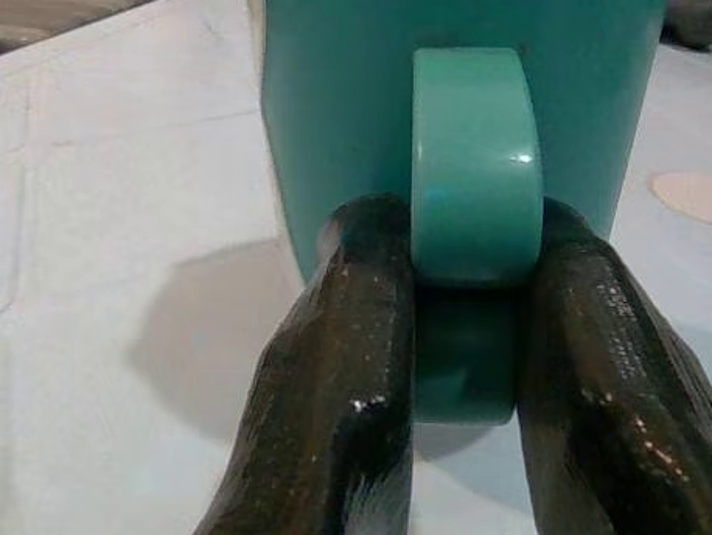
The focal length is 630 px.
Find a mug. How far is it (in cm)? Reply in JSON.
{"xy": [454, 50], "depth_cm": 9.0}
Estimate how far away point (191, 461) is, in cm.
14.5
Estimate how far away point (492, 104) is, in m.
0.079
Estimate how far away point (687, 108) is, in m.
0.379
